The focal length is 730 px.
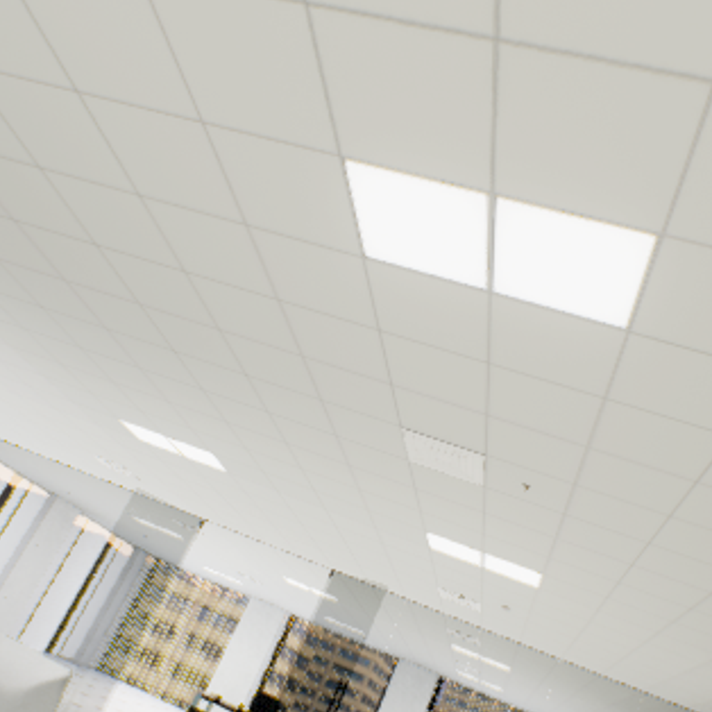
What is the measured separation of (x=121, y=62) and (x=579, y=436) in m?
2.31

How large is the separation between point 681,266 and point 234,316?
7.40 feet

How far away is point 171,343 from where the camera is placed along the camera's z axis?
445cm

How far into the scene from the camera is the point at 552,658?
27.7ft

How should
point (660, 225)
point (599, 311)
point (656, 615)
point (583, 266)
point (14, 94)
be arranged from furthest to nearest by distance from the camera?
point (656, 615) > point (14, 94) > point (599, 311) > point (583, 266) > point (660, 225)

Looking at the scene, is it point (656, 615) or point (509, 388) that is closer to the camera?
point (509, 388)

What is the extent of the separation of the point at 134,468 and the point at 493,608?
443 cm

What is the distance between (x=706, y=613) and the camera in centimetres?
461

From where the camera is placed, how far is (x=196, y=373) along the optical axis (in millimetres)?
4731

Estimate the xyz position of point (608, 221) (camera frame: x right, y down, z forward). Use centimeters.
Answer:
(73, -37, 208)

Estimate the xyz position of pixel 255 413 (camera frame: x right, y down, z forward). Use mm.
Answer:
(-668, 416, 4951)

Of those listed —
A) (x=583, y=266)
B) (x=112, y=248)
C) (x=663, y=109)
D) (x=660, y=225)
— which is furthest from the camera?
(x=112, y=248)

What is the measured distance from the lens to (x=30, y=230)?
153 inches

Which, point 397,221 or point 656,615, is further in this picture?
point 656,615

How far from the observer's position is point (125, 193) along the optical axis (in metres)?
3.15

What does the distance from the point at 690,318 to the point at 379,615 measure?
1005cm

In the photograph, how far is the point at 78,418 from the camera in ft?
24.4

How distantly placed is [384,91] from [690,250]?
3.14 feet

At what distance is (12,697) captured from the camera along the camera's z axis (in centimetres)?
277

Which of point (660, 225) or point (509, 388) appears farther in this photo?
point (509, 388)

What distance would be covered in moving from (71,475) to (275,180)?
9953 mm

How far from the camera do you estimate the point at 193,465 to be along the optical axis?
7183mm

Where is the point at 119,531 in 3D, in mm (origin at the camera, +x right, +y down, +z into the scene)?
(-5322, 4060, 16504)
